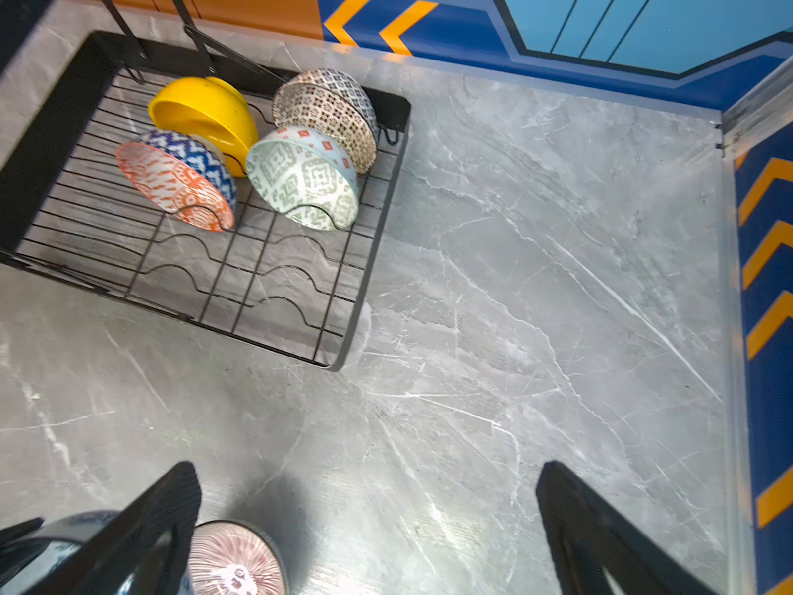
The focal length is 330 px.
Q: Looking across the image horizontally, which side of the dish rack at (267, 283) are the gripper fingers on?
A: Right.
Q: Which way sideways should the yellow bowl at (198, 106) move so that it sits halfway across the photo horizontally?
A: Right.
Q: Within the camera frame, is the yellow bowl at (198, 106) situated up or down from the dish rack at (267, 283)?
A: Up.
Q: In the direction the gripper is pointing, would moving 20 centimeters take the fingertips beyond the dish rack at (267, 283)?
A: Nope.
